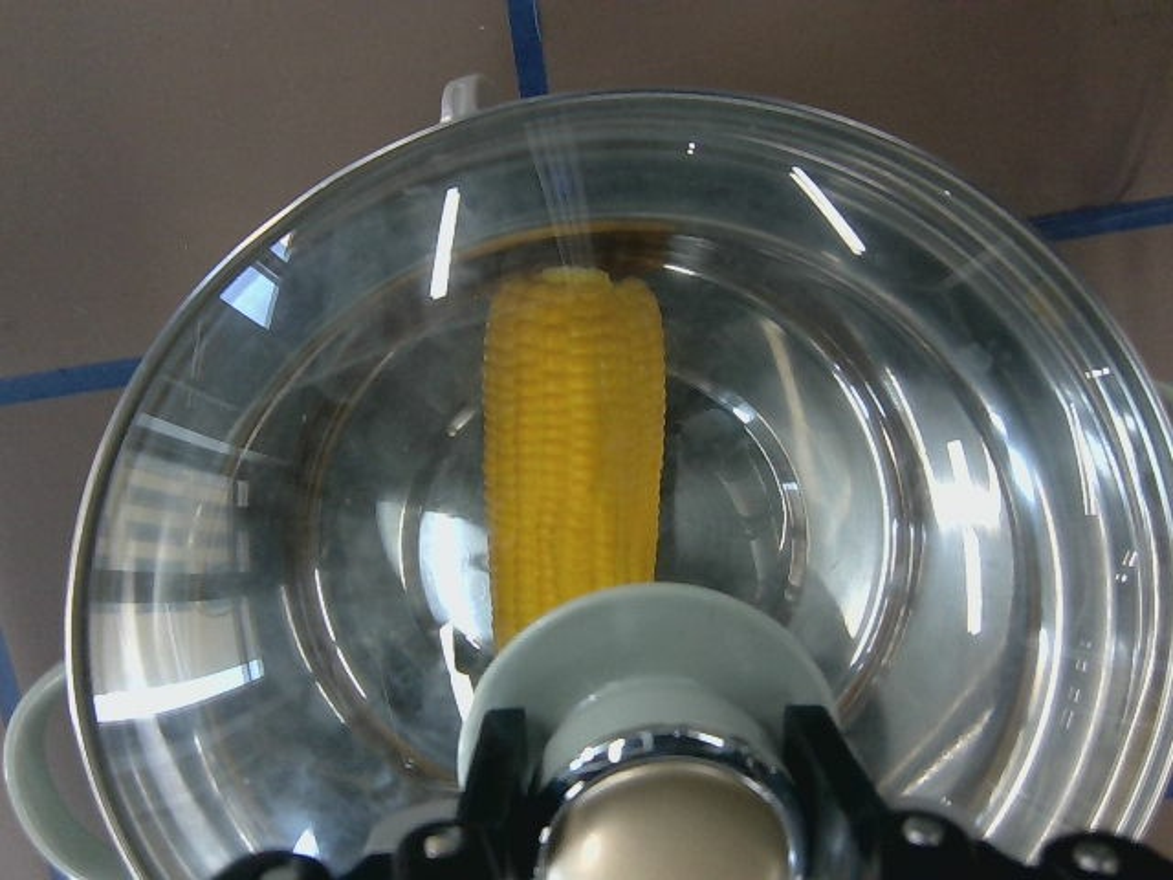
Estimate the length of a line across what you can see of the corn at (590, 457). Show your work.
True span: about 5.0 cm
Endpoints: (484, 457), (662, 457)
Apparent span = 662 - 484 = 178 px
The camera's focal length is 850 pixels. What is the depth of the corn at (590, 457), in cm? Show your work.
Depth = focal length * true span / apparent span = 850 * 5.0 / 178 = 23.9 cm
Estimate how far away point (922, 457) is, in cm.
25.1
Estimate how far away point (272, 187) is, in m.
0.299
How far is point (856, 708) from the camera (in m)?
0.278
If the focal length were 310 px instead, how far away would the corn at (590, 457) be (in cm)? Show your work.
Depth = focal length * true span / apparent span = 310 * 5.0 / 178 = 8.7 cm
